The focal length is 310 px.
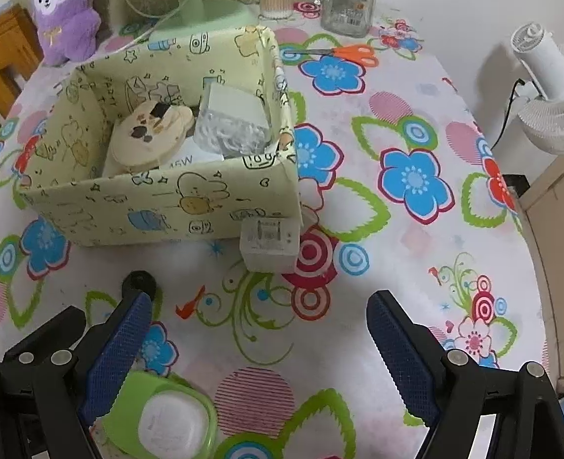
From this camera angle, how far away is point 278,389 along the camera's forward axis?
0.20 metres

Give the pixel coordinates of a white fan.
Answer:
[563,96]

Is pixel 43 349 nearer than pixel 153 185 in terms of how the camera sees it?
Yes

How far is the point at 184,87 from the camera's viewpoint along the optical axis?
265mm

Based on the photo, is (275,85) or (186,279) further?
(186,279)

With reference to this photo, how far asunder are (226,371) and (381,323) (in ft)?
0.48

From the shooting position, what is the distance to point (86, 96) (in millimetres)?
236

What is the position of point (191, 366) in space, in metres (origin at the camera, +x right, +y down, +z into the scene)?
(-0.067, 0.105, 0.209)

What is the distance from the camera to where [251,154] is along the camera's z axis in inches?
9.20

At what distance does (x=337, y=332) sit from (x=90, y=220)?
0.20 m

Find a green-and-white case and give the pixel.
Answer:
(164, 423)

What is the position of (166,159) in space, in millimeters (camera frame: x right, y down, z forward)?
(-98, -59, 243)

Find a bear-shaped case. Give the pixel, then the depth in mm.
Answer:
[152, 135], 246 mm

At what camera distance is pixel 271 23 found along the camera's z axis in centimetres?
40.6

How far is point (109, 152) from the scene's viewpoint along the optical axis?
257 mm

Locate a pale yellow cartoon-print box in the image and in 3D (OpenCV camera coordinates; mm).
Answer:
(162, 215), at (-81, -9, 195)

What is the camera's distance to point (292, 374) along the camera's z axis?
20.8cm

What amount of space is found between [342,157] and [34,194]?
0.877 feet

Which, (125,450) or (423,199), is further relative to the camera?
(423,199)

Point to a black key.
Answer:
(140, 284)

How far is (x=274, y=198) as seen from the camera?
7.53 inches

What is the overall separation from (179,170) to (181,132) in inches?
4.10

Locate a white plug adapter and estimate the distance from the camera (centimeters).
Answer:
(268,242), 20.4 centimeters
